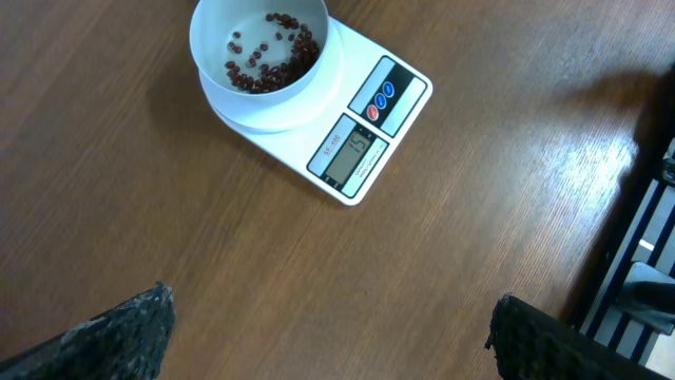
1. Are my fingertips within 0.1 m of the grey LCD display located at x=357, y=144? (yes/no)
no
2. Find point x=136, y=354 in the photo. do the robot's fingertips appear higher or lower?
higher
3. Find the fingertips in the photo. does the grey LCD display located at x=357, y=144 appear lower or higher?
higher
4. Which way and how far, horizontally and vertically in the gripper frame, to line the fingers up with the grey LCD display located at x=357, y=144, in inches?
right: 0.7 and down: 1.4
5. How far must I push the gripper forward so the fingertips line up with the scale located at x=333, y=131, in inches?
10.1
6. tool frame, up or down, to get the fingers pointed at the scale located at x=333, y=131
down
